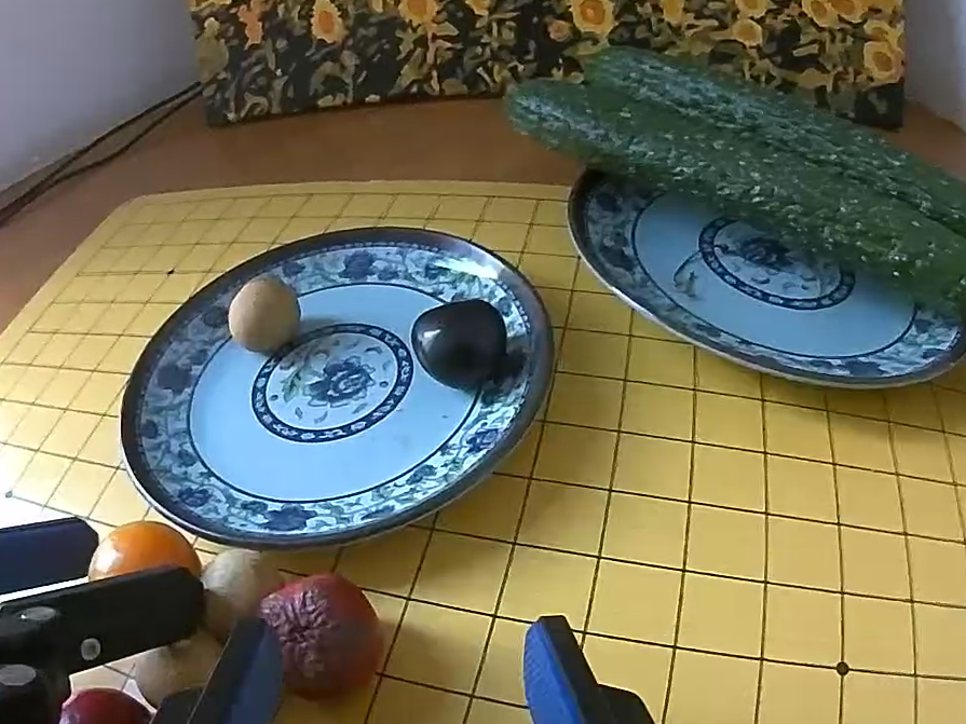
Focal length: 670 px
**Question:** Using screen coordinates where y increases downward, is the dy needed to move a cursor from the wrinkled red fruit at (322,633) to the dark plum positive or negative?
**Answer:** negative

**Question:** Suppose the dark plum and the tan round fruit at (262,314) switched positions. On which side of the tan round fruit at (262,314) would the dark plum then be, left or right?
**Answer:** left

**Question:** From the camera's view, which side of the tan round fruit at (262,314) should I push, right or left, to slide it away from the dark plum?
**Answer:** right

